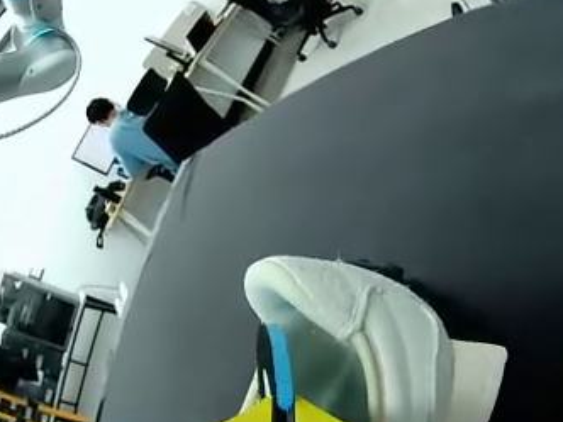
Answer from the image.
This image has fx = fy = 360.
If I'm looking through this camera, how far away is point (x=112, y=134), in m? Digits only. 2.1
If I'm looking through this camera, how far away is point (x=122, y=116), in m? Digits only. 2.1
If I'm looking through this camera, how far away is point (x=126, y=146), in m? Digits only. 2.1
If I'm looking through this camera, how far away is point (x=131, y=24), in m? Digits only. 2.9
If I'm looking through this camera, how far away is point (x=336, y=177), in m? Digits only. 0.3
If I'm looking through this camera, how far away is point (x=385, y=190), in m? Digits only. 0.3
